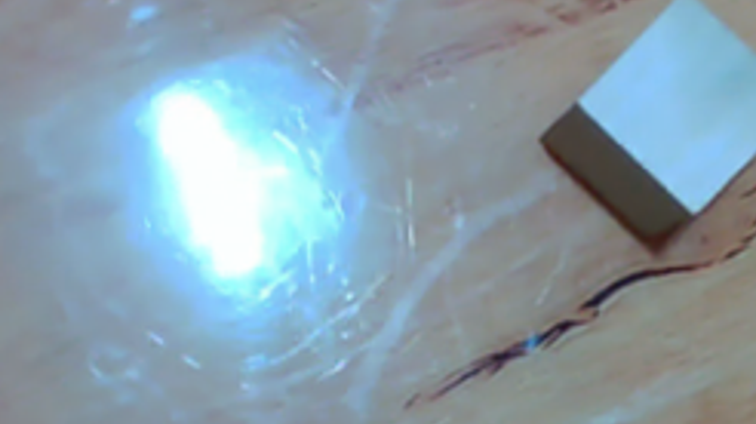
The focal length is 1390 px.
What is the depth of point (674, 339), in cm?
27.9
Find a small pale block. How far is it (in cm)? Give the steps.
Pixel: (686, 106)
Edges: (600, 196), (746, 46)
Size in the image = sqrt((746 - 600)**2 + (196 - 46)**2) = 209 px
Actual size ~ 3.9 cm
Depth = focal length * actual size / size in the image = 1390 * 3.9 / 209 = 25.9 cm
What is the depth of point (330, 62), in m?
0.28
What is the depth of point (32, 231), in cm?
27.7
